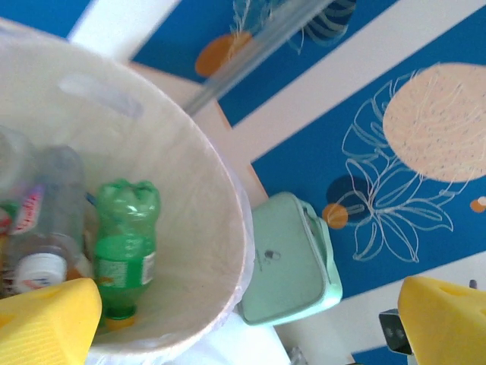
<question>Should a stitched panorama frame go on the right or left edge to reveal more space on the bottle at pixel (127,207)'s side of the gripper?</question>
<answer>Left</answer>
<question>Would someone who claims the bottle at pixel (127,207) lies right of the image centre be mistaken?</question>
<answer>Yes</answer>
